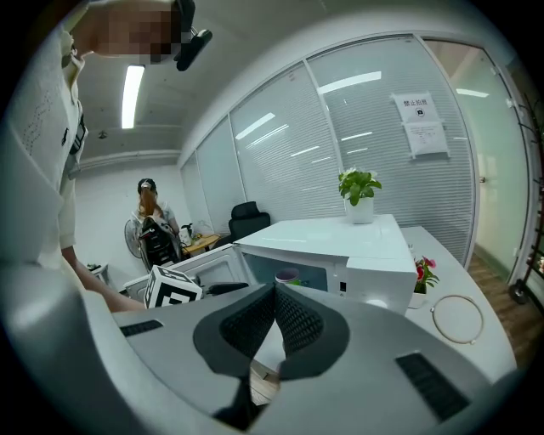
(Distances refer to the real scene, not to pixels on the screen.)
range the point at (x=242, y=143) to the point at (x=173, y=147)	8.8 ft
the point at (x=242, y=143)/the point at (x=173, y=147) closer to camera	The point at (x=242, y=143)
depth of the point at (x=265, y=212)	4.7 ft
